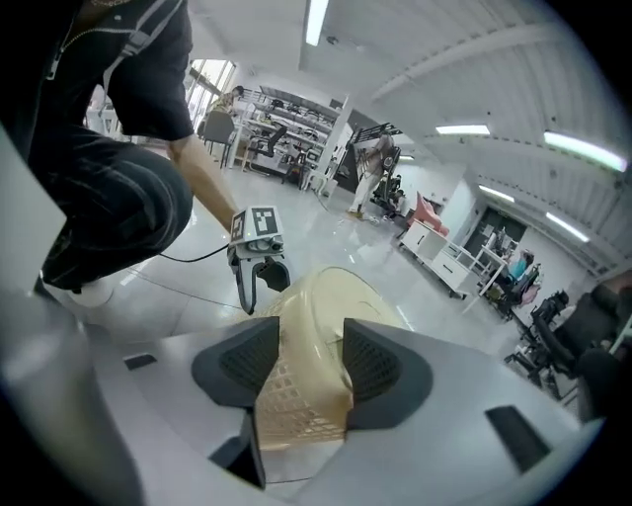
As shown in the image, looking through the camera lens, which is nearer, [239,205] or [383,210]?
[239,205]

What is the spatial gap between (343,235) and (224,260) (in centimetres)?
100.8

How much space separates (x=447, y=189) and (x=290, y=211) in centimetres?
505.8

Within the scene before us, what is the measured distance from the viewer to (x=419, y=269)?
1417 mm

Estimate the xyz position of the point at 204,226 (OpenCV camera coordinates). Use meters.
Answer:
(-0.579, -0.110, 0.694)

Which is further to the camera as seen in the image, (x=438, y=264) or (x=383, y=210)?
(x=383, y=210)

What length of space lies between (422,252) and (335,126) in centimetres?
341.0

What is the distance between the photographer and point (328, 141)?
3186 millimetres

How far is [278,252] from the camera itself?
0.977 feet

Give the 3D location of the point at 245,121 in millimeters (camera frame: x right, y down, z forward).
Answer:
(-1386, -2591, 2353)

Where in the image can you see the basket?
(307, 327)

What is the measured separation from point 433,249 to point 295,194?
6.690ft

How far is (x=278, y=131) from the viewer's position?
2239mm

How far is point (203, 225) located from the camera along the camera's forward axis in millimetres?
699

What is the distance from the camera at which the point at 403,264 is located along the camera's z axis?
1326 mm

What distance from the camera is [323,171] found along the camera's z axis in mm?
3503

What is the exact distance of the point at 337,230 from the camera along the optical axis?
138.4cm

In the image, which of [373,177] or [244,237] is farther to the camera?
[373,177]
